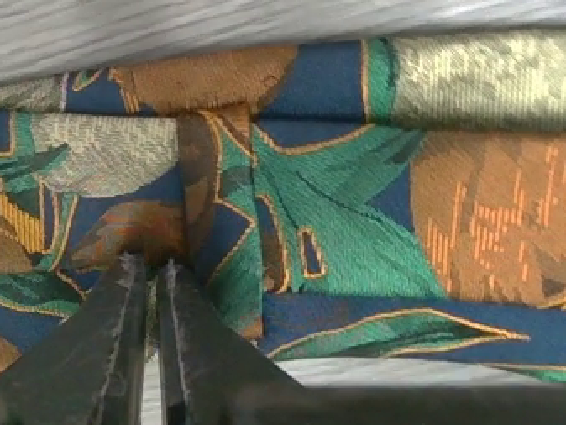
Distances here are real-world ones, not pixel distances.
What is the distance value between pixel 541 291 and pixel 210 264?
0.062 metres

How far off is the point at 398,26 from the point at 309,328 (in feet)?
0.195

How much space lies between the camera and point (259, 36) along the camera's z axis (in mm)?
134

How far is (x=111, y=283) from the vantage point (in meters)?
0.128

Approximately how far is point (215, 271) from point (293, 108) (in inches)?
1.34

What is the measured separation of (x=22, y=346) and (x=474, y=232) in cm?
9.0

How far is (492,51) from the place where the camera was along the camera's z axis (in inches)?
5.37

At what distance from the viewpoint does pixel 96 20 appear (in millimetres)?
130

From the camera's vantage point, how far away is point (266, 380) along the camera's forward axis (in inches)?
3.46

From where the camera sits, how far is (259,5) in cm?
13.2

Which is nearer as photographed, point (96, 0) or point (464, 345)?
point (96, 0)

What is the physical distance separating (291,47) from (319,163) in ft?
0.072

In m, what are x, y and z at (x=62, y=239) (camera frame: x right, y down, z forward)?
(-0.043, 0.005, 0.139)

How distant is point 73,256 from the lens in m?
0.140

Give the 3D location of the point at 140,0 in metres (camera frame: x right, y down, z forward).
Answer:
(-0.026, -0.039, 0.129)

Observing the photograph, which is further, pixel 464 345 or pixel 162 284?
pixel 464 345

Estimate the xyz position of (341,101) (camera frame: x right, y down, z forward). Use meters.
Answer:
(0.010, -0.020, 0.137)

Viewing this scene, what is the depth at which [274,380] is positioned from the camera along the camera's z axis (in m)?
0.089

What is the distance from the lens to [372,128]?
0.448 ft
